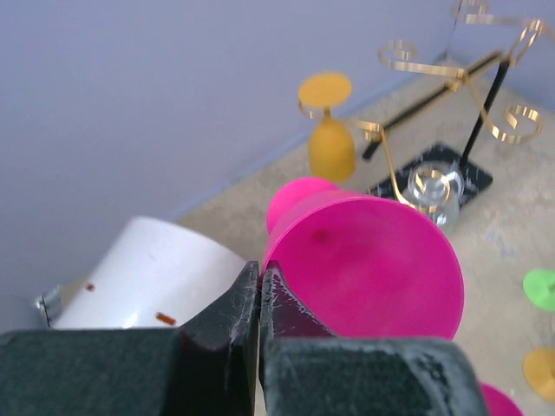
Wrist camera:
The range from the camera to pixel 94,282 is 407 mm.
Of the pair pixel 505,287 and the pink bowl at 364,260, the one farther out is pixel 505,287.
Between pixel 87,97 and pixel 455,62, the one closer to the camera is pixel 87,97.
The distance separating pixel 94,282 and the pink bowl at 364,260 is roughly 357 mm.
